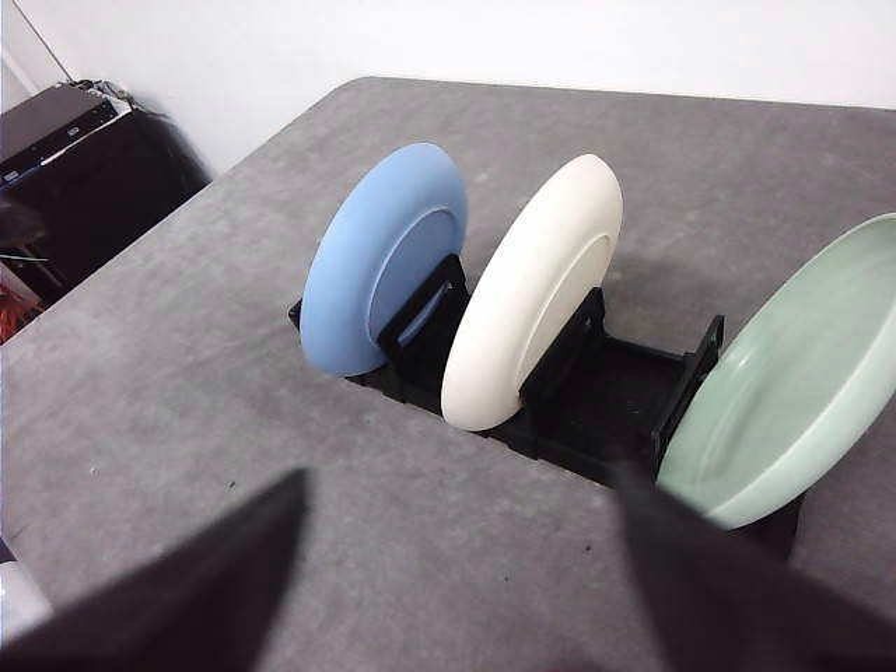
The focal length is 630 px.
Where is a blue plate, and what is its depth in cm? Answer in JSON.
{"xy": [399, 223], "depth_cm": 43.6}
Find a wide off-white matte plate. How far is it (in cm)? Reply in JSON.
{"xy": [555, 252], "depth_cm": 35.2}
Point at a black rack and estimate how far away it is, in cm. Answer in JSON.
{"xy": [605, 399], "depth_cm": 47.0}
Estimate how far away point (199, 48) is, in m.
1.316
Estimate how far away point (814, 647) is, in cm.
6.8
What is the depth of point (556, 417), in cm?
46.8
